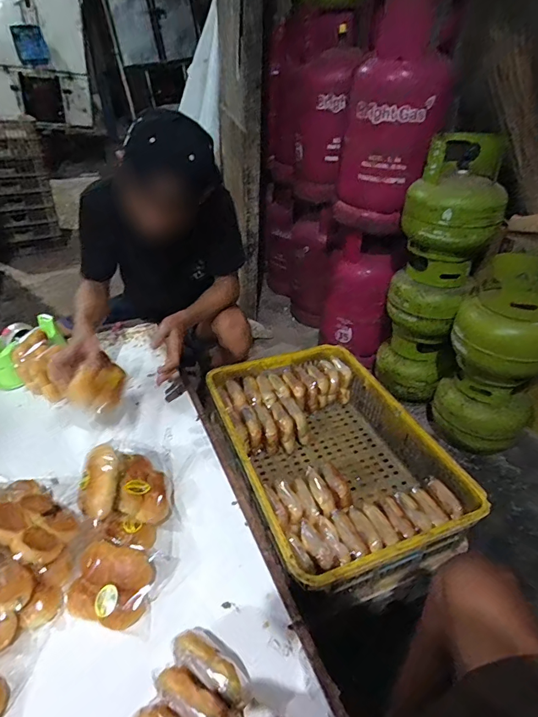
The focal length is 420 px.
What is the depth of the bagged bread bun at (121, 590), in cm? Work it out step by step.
Edges: (77, 564), (157, 593)
True size ~ 12.8 cm
Size in the image = sqrt((157 - 77)**2 + (593 - 564)**2) = 85 px
Distance from the camera = focal length * true size / size in the image = 420 * 12.8 / 85 = 63.2 cm
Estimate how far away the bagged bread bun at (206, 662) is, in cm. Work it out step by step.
Edges: (175, 637), (248, 693)
True size ~ 11.1 cm
Size in the image = sqrt((248 - 175)**2 + (693 - 637)**2) = 92 px
Distance from the camera = focal length * true size / size in the image = 420 * 11.1 / 92 = 50.7 cm
